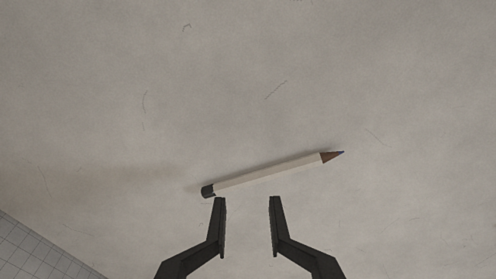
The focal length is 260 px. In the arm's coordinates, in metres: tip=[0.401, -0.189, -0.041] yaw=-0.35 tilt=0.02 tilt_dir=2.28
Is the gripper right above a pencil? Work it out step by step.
Pencil: pixel (268, 173)
Where the gripper would land: (247, 161)
Offset right in the picture: about 0.013 m
Offset up in the picture: about -0.005 m
Picture right, in the arm's axes = (cos(yaw), sin(yaw)) = (cos(-0.35), sin(-0.35)) = (0.939, -0.343)
Picture up, in the arm's axes = (-sin(yaw), cos(yaw)) = (0.343, 0.939)
Move = offset right * picture right + offset up * picture up = 0.013 * (0.939, -0.343) + (-0.005) * (0.343, 0.939) = (0.010, -0.009) m
Target = tip + move = (0.401, -0.189) + (0.010, -0.009) = (0.411, -0.198) m
Distance to move = sqrt(0.010^2 + (-0.009)^2) = 0.013 m
Lined up (within 0.02 m)? 0.013 < 0.02, so yes
